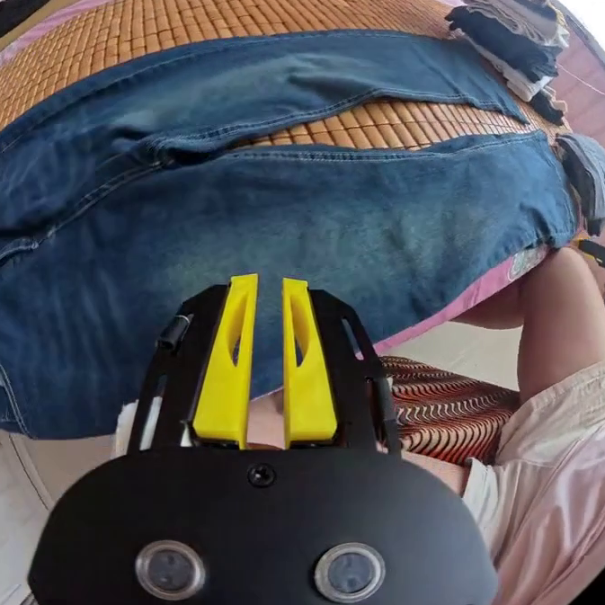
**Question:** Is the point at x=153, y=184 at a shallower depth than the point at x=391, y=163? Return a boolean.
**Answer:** True

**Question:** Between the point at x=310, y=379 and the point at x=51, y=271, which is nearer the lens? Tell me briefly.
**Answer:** Looks like the point at x=310, y=379.

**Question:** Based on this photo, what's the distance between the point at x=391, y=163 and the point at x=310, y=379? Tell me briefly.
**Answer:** 34.1 centimeters or so.

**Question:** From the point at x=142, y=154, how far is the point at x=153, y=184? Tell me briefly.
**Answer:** Roughly 3.9 centimeters.

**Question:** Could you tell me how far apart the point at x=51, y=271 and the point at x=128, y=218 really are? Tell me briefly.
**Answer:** About 12.6 centimeters, straight-line.

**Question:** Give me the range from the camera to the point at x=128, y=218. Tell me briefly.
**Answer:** Close to 22.0 centimeters.

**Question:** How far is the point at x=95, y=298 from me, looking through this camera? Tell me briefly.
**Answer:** Roughly 22.3 centimeters.

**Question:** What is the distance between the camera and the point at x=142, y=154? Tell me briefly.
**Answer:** It's roughly 20.6 centimeters from the lens.

